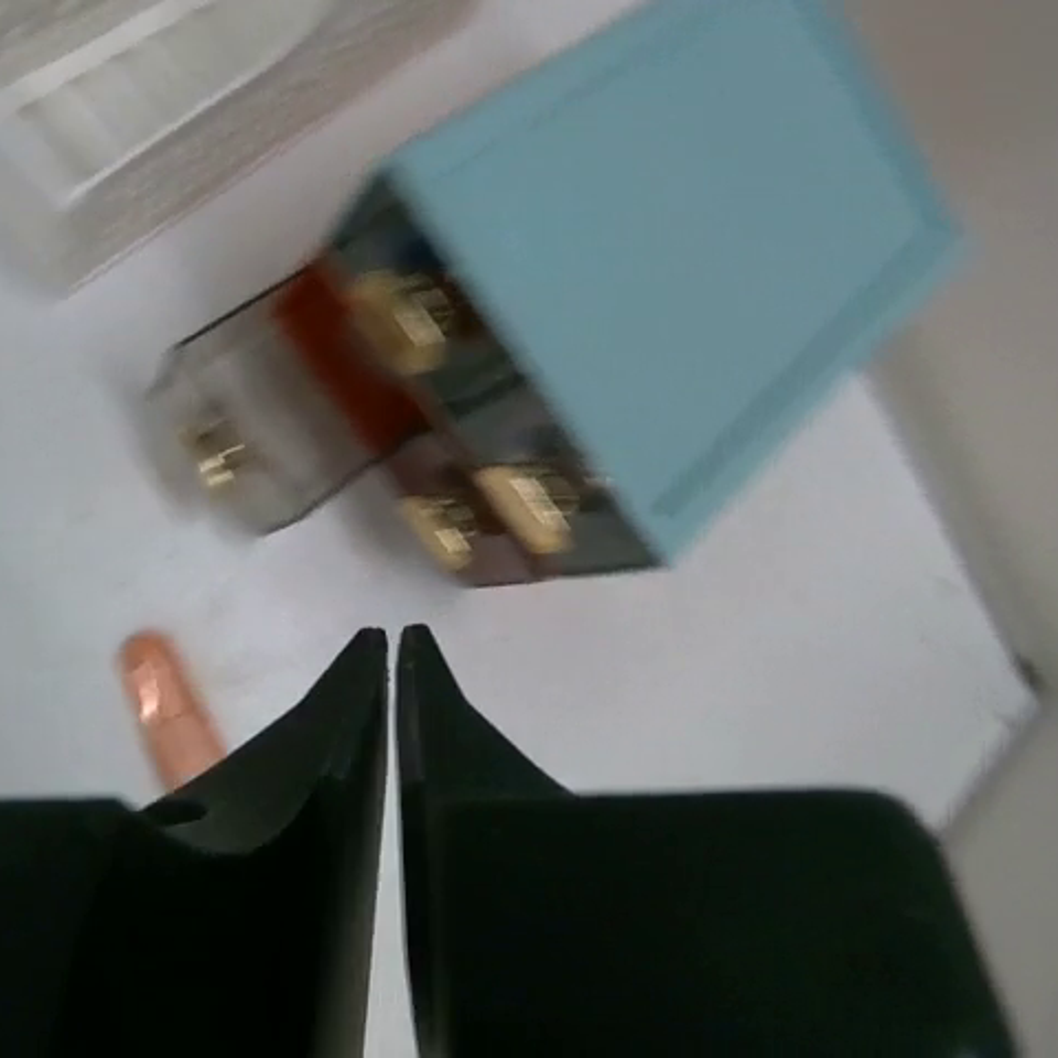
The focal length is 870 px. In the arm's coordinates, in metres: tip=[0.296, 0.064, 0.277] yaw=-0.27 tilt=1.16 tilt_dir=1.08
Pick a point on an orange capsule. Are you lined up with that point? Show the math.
Orange capsule: pixel (179, 728)
Where the gripper would land, going straight down: (157, 706)
Offset right in the picture ≈ 0.009 m
Offset up in the picture ≈ -0.009 m
Picture right, in the arm's axes = (cos(yaw), sin(yaw)) = (cos(-0.27), sin(-0.27)) = (0.964, -0.267)
Picture up, in the arm's axes = (-sin(yaw), cos(yaw)) = (0.267, 0.964)
Move = offset right × picture right + offset up × picture up = 0.009 × (0.964, -0.267) + (-0.009) × (0.267, 0.964) = (0.006, -0.011) m
New position = tip + move = (0.296, 0.064) + (0.006, -0.011) = (0.302, 0.053) m
Distance to move = √(0.006² + (-0.011)²) = 0.013 m
Lined up (within 0.02 m)? 0.013 < 0.02, so yes
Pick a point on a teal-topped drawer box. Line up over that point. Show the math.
Teal-topped drawer box: pixel (620, 270)
Where the gripper would land, going straight down: (157, 706)
Offset right in the picture ≈ 0.121 m
Offset up in the picture ≈ 0.143 m
Picture right, in the arm's axes = (cos(yaw), sin(yaw)) = (cos(-0.27), sin(-0.27)) = (0.964, -0.267)
Picture up, in the arm's axes = (-sin(yaw), cos(yaw)) = (0.267, 0.964)
Move = offset right × picture right + offset up × picture up = 0.121 × (0.964, -0.267) + 0.143 × (0.267, 0.964) = (0.155, 0.106) m
New position = tip + move = (0.296, 0.064) + (0.155, 0.106) = (0.451, 0.170) m
Distance to move = √(0.155² + 0.106²) = 0.188 m
Lined up to begin with (within 0.02 m)? 0.188 ≥ 0.02, so no
